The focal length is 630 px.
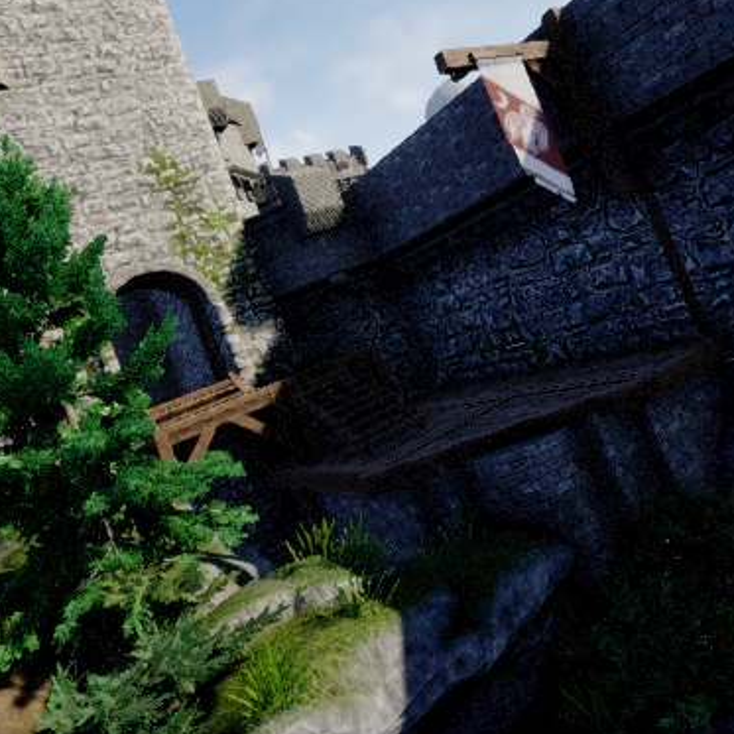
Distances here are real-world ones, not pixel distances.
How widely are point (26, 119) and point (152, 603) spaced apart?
14.0 meters

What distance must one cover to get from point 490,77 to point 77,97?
12823 mm

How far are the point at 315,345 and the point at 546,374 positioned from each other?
7587 mm

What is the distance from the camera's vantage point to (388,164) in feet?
57.3

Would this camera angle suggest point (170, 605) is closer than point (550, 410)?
Yes

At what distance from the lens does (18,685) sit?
25.9 feet

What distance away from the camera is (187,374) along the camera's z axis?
2352 cm

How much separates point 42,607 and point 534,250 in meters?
11.7

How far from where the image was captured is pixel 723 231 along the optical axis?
10922 mm

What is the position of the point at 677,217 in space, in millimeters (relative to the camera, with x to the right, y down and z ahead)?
(6028, -2922, 11530)

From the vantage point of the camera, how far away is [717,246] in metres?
11.1

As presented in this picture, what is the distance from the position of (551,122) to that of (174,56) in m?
12.5

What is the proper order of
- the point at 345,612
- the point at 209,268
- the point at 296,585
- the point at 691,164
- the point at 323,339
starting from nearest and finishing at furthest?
1. the point at 345,612
2. the point at 296,585
3. the point at 691,164
4. the point at 209,268
5. the point at 323,339

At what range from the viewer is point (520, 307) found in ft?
52.2

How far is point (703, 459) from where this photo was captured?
1140 cm

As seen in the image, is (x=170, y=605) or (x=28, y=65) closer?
(x=170, y=605)

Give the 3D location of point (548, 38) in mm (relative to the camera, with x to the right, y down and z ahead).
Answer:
(3686, -6678, 11701)

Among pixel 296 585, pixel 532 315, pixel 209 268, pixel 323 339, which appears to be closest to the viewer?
pixel 296 585

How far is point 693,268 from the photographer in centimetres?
1168

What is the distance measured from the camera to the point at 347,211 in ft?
63.1

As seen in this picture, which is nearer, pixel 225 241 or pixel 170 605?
pixel 170 605

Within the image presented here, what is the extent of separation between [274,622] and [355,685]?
1.22 metres

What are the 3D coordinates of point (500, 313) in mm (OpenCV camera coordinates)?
(3617, -1516, 16601)
